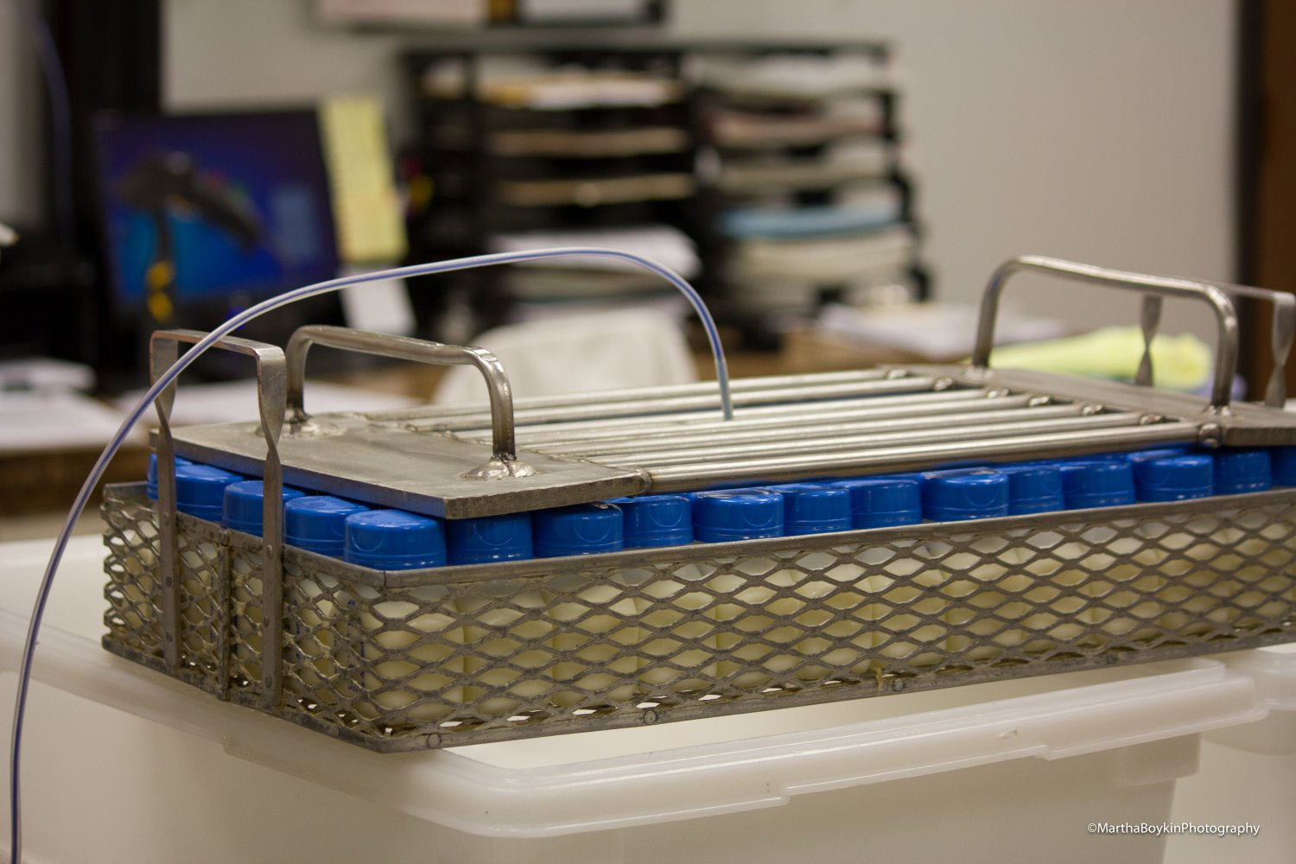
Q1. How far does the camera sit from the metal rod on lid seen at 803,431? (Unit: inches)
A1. ~48.3 inches.

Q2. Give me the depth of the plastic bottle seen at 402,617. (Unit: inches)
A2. ~43.6 inches.

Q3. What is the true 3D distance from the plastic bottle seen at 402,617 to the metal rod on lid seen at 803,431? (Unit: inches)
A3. ~9.8 inches.

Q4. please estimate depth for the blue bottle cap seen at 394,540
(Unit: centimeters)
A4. ~110.0 centimeters.

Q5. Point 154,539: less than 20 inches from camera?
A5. No.

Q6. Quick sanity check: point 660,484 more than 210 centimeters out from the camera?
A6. No.

